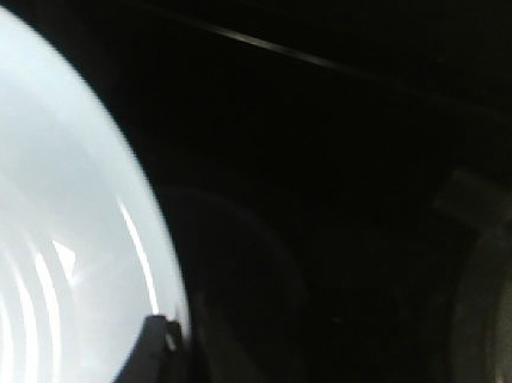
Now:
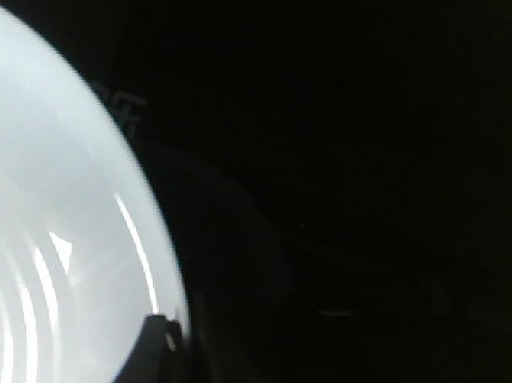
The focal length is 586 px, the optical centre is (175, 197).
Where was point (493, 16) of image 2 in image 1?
[401, 344]
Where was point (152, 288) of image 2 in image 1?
moved
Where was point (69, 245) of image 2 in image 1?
moved
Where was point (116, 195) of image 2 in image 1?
moved
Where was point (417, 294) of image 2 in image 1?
out of view
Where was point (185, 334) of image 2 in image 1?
on the gripper
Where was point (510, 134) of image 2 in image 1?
out of view
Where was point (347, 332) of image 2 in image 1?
out of view
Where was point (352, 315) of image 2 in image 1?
out of view
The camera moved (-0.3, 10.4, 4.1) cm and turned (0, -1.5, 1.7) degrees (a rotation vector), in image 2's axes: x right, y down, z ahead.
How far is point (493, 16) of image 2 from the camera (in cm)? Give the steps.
Match in image 1: (401, 344)
Lens distortion: small
With the camera's turn undone = (401, 344) rotated by (0, 1.5, -1.7) degrees = (423, 338)
Parallax in y = 338 - 16 = 322 px
Pixels from centre = 338 - 197 = 141 px
Depth = (focal length * move down - pixels from centre * move ahead) / parallax = (586 * 10.4 - 141 * 4.1) / 322 = (6094.4 - 578.1) / 322 = 5516.3 / 322 = 17.1 cm
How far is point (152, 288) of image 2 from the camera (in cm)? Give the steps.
Match in image 1: it moved, so can't triangulate
Depth: about 12.2 cm
